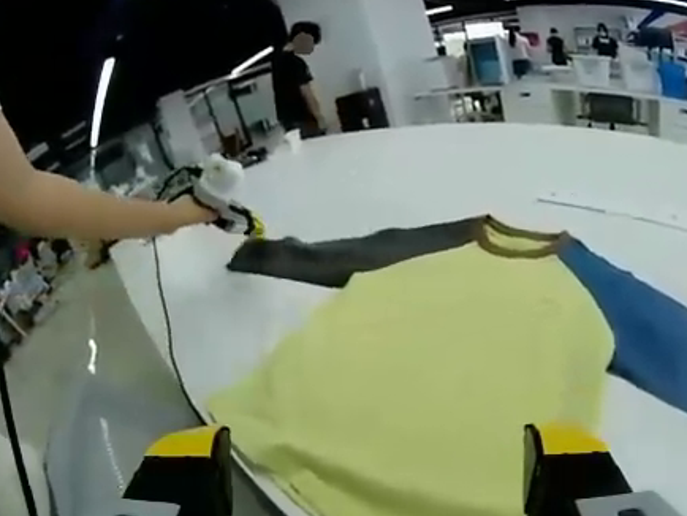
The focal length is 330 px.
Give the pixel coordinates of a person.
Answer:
[295,78]

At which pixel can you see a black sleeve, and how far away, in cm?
(350, 250), 53.1 cm

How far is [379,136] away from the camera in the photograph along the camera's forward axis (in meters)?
1.25

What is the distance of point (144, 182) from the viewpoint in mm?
5447

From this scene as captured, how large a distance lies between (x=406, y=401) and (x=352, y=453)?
68mm

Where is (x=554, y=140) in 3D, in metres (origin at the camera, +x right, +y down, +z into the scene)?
(0.565, -0.338, 0.746)

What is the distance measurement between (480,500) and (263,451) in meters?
0.18

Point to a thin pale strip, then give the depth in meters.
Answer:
(613, 209), 0.410 meters

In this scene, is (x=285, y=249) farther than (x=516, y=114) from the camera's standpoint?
No

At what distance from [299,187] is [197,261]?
37.6cm

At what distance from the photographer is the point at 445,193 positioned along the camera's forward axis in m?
0.63

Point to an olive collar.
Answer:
(518, 235)

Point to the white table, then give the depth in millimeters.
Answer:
(399, 174), 790 millimeters

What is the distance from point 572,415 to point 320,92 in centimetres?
356.9

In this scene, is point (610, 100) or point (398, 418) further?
point (610, 100)

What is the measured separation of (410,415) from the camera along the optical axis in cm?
25.7

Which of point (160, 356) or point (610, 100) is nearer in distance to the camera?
point (160, 356)

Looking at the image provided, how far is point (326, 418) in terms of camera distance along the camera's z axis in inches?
11.00

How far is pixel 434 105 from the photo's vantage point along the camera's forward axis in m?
3.10

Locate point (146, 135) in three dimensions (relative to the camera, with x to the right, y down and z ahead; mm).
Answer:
(-3782, -2380, 5296)

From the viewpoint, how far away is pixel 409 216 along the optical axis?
58.5cm

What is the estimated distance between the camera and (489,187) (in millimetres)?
593
